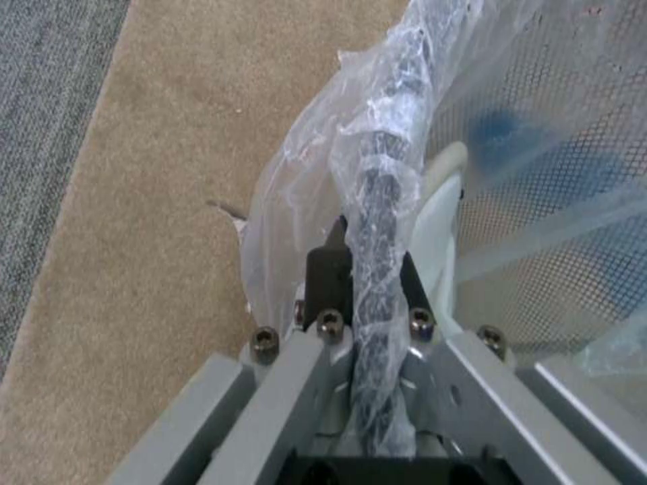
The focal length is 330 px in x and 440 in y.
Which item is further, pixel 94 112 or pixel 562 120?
pixel 94 112

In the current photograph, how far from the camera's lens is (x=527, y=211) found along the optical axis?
22.0 centimetres

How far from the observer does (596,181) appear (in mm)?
189

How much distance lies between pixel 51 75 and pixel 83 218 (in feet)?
0.472

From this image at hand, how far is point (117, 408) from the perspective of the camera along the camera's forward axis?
1.105 feet

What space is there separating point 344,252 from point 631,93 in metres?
0.165

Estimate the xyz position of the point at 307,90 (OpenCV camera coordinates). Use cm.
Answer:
(-2.0, -16.4, 46.5)

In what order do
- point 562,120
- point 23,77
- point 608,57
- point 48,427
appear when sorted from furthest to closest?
point 23,77, point 48,427, point 562,120, point 608,57

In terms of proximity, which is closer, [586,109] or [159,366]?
[586,109]

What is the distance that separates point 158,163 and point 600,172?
0.410 m

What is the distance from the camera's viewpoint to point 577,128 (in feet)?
0.610

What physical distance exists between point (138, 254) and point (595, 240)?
1.333 feet

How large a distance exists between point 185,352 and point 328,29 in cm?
39.6

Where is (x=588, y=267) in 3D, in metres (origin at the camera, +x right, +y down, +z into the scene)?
(0.162, 0.010, 0.200)

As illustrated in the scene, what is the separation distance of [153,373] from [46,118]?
25.4cm

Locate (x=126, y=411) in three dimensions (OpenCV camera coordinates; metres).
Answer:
(-0.200, 0.127, 0.338)

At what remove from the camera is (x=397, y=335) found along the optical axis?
9.7cm

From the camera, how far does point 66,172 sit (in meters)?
0.373

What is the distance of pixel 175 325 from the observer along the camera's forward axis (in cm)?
36.5

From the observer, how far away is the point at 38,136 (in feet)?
1.223

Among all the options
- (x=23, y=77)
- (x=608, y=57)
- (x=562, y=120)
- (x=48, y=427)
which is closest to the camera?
(x=608, y=57)

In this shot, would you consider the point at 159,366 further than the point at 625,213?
Yes

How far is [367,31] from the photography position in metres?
0.523
